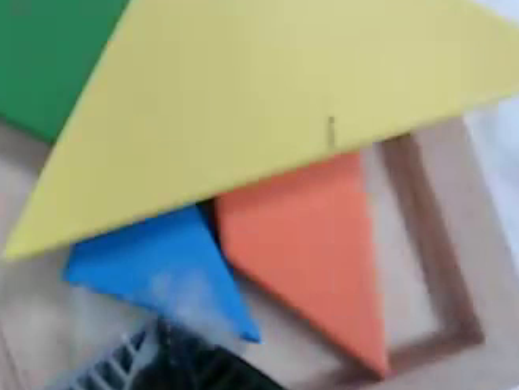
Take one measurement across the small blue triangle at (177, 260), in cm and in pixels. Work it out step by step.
True span ≈ 1.7 cm
Endpoints: (158, 313), (198, 207)
Span in the image = √((198 - 158)² + (313 - 207)²) = 113 px
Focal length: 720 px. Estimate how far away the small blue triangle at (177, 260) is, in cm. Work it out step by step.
Distance from the camera = focal length · true span / span in the image = 720 · 1.7 / 113 = 10.8 cm
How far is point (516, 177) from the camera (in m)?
0.118
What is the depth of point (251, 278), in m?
0.111
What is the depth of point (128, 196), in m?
0.098
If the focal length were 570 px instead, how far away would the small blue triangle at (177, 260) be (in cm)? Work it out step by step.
Distance from the camera = focal length · true span / span in the image = 570 · 1.7 / 113 = 8.6 cm
